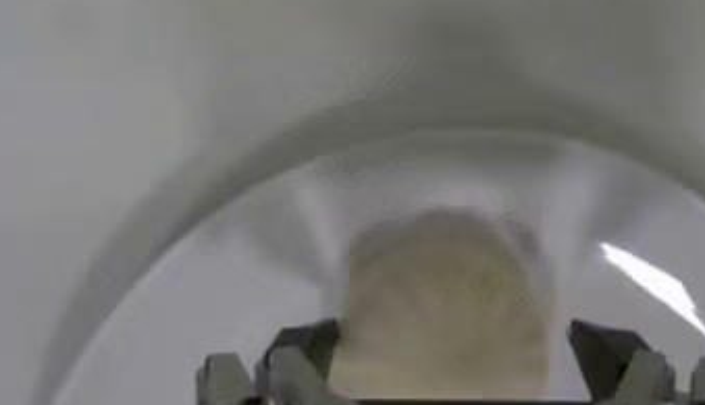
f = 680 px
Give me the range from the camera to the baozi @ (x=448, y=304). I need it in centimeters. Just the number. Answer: 24.7
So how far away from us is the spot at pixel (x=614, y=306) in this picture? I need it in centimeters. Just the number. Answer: 24.5
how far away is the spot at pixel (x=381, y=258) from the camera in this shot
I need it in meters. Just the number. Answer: 0.242
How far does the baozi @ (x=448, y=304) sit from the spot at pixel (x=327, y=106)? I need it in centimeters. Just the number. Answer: 8.5
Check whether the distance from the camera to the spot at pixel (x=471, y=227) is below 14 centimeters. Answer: No
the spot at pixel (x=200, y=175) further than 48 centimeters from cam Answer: No
